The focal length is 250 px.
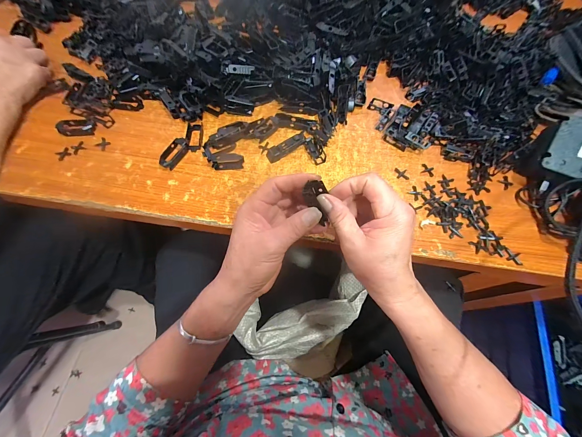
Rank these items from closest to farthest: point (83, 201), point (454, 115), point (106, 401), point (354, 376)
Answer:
point (106, 401) → point (83, 201) → point (454, 115) → point (354, 376)

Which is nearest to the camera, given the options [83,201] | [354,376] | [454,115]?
[83,201]

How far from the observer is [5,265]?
36.4 centimetres

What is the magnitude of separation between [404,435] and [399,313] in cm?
26.7

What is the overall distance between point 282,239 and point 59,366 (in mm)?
962

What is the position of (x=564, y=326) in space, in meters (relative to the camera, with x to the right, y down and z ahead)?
(0.844, 0.334, 0.757)

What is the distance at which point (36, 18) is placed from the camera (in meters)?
0.482

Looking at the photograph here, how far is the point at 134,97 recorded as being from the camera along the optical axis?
1.330ft

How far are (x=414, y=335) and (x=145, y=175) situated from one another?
386mm

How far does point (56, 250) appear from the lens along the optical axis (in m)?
0.407

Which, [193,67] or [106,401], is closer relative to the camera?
[106,401]

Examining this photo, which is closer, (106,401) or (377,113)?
(106,401)

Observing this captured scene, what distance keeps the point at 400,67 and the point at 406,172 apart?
224 mm

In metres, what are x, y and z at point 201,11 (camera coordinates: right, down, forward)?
(-0.188, -0.437, 0.519)

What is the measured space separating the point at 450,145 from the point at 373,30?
10.76 inches

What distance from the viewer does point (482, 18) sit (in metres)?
0.554

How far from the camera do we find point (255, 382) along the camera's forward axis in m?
0.379

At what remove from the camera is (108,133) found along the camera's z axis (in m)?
0.381

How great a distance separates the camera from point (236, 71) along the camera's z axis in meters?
0.387

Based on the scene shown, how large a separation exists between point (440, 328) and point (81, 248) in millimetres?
556

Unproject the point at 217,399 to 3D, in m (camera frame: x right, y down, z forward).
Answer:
(-0.107, 0.265, 0.359)

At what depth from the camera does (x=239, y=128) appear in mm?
377

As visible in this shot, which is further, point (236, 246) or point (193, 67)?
point (193, 67)
